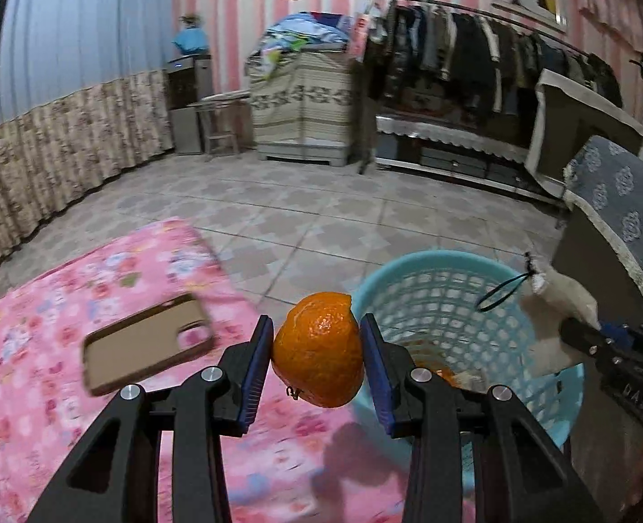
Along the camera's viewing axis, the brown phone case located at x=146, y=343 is 21.7 centimeters out.
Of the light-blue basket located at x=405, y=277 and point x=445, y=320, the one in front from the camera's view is the light-blue basket located at x=405, y=277.
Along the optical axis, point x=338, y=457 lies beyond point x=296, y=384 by 5.1 centimeters.
